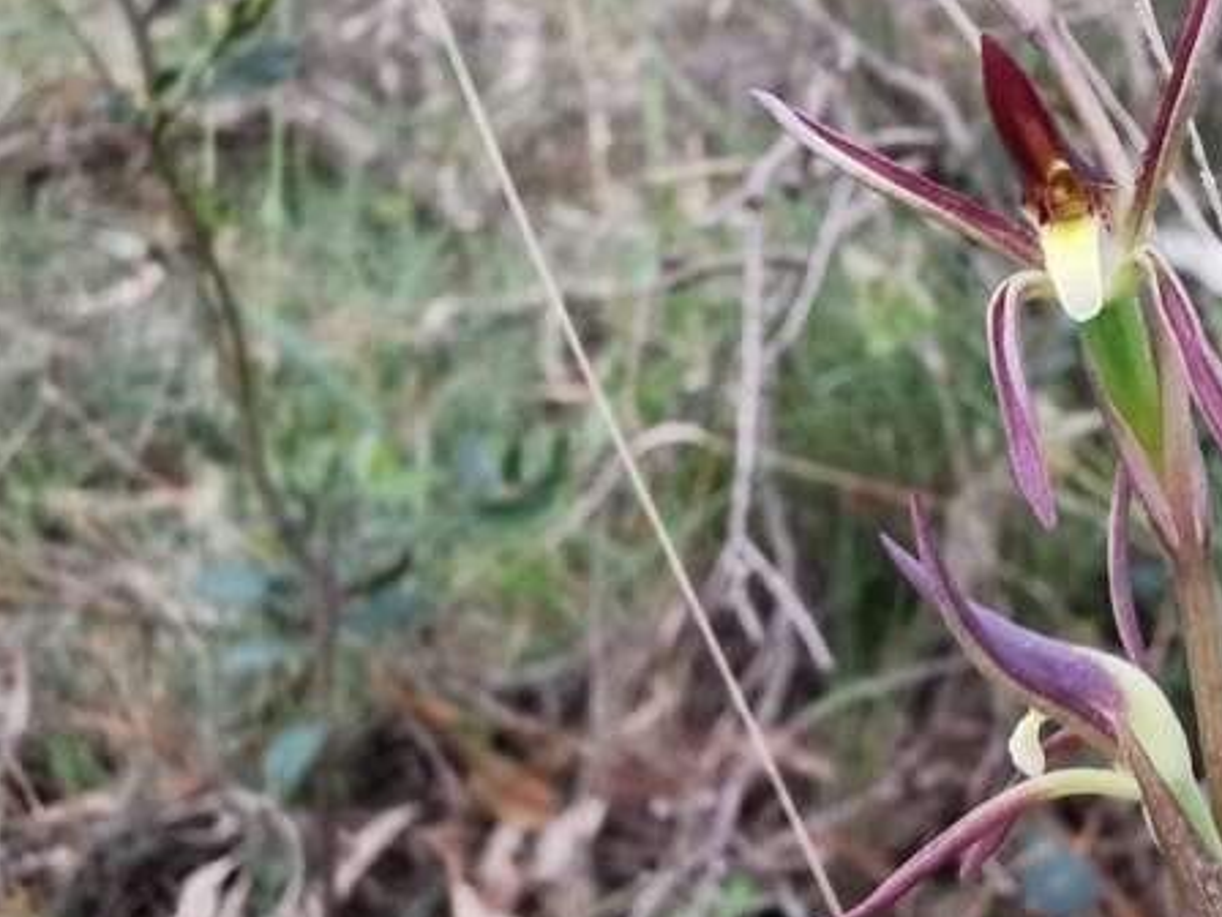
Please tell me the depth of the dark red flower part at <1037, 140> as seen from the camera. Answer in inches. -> approx. 5.5 in
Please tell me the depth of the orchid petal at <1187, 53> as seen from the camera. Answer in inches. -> approx. 5.3 in
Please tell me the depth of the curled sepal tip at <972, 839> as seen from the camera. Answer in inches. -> approx. 5.7 in
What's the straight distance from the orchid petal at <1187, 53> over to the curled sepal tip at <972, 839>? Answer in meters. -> approx. 0.043 m
